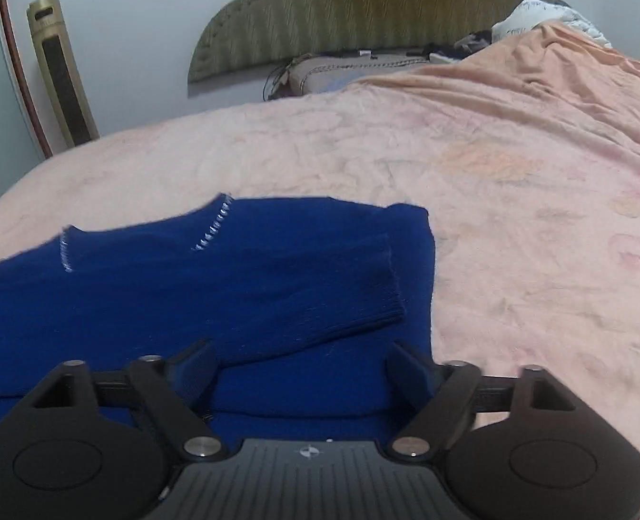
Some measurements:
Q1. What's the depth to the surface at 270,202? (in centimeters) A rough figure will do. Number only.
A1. 29

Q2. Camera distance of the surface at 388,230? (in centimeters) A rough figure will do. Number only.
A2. 23

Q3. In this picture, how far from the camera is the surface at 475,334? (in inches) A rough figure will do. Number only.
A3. 7

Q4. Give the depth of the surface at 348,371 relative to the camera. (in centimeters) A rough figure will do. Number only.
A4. 16

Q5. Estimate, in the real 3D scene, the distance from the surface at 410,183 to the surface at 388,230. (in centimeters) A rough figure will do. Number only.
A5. 9

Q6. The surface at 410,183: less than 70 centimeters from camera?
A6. Yes.

